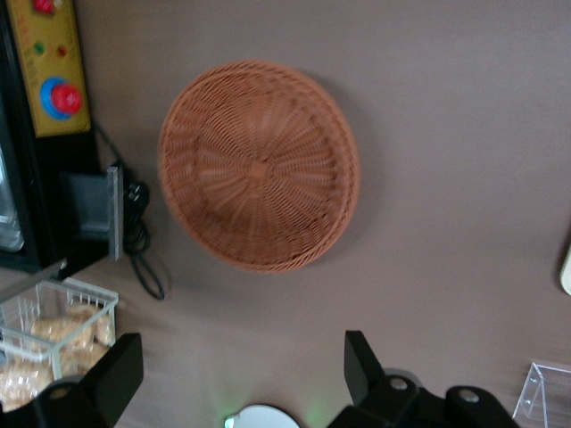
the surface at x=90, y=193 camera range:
54.7 centimeters
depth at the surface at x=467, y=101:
42.4 centimeters
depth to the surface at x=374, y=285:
53.9 centimeters
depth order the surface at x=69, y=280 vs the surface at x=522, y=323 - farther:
The surface at x=69, y=280
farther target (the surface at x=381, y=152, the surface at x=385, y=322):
The surface at x=385, y=322
